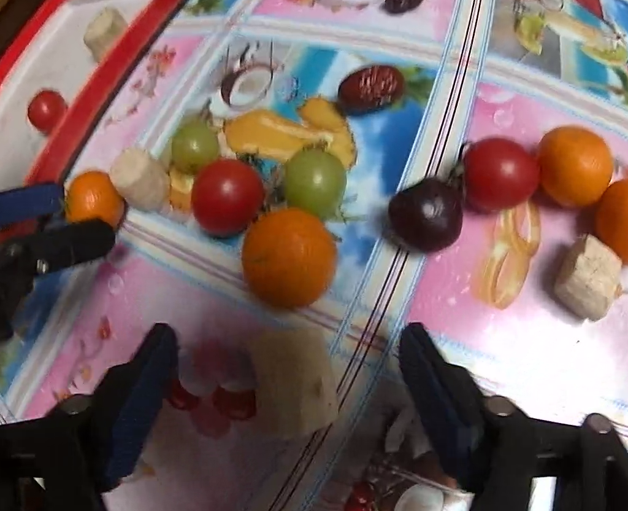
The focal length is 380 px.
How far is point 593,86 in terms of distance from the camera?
5.67 inches

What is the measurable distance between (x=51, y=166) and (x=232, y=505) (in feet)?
0.680

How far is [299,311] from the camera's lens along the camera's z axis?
14.8 centimetres

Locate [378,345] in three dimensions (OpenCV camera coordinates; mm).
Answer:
(24, 34, 138)

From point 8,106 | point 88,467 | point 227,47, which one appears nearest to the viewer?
point 88,467

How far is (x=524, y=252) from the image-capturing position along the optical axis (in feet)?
0.440

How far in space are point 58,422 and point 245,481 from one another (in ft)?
0.295

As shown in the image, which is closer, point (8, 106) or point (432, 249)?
point (432, 249)

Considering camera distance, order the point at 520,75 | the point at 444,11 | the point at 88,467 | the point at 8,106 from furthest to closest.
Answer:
1. the point at 8,106
2. the point at 444,11
3. the point at 520,75
4. the point at 88,467

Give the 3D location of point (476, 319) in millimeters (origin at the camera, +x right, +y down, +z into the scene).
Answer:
(61, 25, 132)

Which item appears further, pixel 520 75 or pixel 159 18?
pixel 159 18

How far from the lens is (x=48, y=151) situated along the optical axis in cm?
17.6

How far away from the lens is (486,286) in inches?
5.28

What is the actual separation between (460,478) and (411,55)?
183 mm

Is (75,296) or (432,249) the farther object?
(75,296)

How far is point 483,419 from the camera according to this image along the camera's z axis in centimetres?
7.2

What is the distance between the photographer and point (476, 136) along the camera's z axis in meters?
0.151

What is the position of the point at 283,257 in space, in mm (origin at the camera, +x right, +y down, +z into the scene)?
(-10, 1, 123)

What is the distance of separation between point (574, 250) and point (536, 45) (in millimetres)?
123

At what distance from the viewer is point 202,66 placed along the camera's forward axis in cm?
20.0

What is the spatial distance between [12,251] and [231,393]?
0.101m

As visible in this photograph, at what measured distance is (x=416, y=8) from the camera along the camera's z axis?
180 millimetres

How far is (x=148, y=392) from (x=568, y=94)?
0.216 meters
